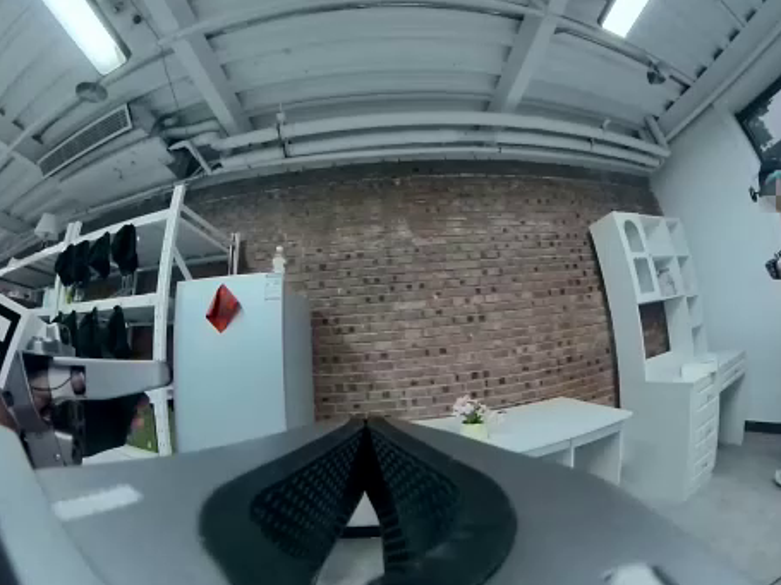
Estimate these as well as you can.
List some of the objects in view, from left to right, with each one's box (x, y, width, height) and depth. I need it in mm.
white refrigerator: [173, 273, 141, 180], 915 mm
red cloth: [206, 285, 34, 48], 967 mm
white desk: [417, 398, 215, 87], 824 mm

